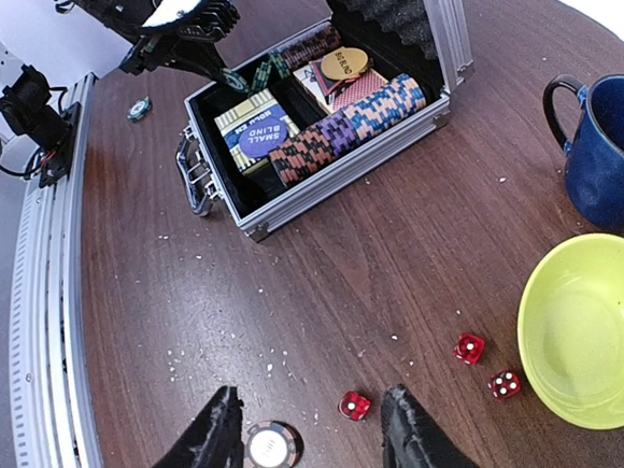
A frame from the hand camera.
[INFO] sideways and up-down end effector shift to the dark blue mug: 19 cm to the right, then 4 cm up.
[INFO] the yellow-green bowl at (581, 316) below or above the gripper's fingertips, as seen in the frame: Above.
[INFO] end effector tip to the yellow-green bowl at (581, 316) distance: 20 cm.
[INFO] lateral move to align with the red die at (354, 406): 3 cm to the right.
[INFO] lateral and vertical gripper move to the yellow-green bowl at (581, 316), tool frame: 18 cm to the right, then 5 cm down.
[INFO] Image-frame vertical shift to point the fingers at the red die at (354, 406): Down.
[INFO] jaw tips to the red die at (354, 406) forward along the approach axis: 7 cm.
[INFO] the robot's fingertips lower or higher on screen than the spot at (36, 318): Lower.
